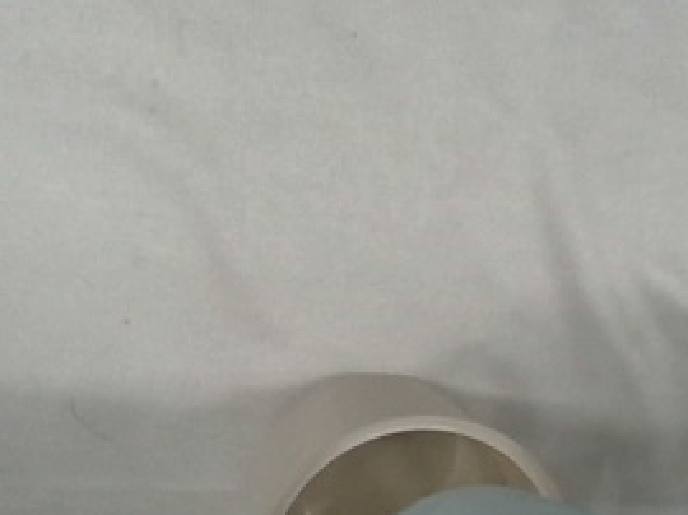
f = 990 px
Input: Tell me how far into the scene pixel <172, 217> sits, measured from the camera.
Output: Estimated at 34.5 cm.
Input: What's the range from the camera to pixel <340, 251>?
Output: Roughly 35.4 cm from the viewpoint.
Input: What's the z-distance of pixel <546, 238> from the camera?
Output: About 36.4 cm.
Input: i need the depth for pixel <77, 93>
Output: Maybe 33.8 cm.
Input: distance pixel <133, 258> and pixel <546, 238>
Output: I'd say 14.8 cm.
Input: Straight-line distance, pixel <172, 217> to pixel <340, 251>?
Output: approx 5.9 cm
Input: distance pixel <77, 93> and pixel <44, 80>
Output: About 1.1 cm.
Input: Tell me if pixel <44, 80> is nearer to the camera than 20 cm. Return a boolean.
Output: false
